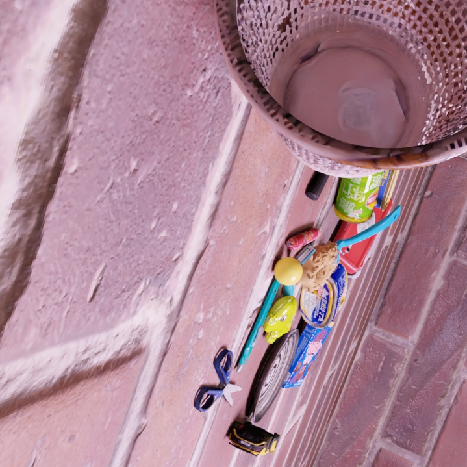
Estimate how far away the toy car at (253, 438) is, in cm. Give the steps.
Opposite edges: (228, 428), (275, 449)
True span ≈ 8.7 cm
Apparent span = √((275 − 228)² + (449 − 428)²) = 51 px
Focal length ≈ 600 px
Depth = focal length × true span / apparent span = 600 × 8.7 / 51 = 102.4 cm
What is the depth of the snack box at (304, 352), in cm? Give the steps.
Opposite edges: (318, 328), (285, 388)
True span ≈ 13.8 cm
Apparent span = √((318 − 285)² + (388 − 328)²) = 68 px
Depth = focal length × true span / apparent span = 600 × 13.8 / 68 = 121.8 cm
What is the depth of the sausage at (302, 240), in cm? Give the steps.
Opposite edges: (287, 248), (318, 229)
True span ≈ 5.5 cm
Apparent span = √((318 − 287)² + (248 − 229)²) = 36 px
Depth = focal length × true span / apparent span = 600 × 5.5 / 36 = 91.7 cm
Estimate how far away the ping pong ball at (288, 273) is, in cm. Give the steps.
Opposite edges: (273, 271), (303, 271)
True span ≈ 4.2 cm
Apparent span = 303 − 273 = 30 px
Depth = focal length × true span / apparent span = 600 × 4.2 / 30 = 84.0 cm
